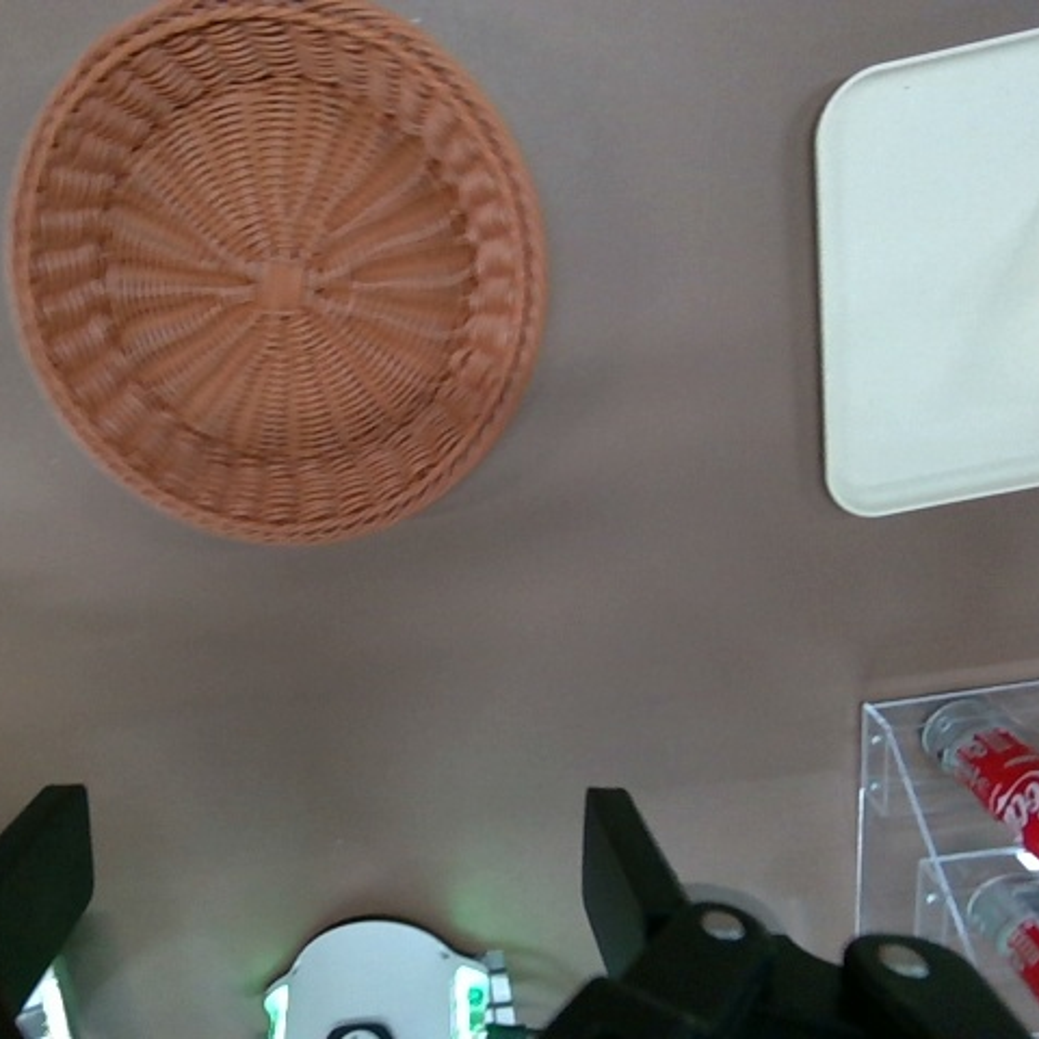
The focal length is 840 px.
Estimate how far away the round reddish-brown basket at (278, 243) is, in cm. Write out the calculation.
Real size ≈ 28.8 cm
Opposite edges: (9, 271), (544, 271)
Size in the image = 544 - 9 = 535 px
Depth = focal length × real size / size in the image = 840 × 28.8 / 535 = 45.2 cm
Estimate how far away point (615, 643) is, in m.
0.59
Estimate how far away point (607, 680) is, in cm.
60.1
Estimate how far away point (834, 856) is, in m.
0.66
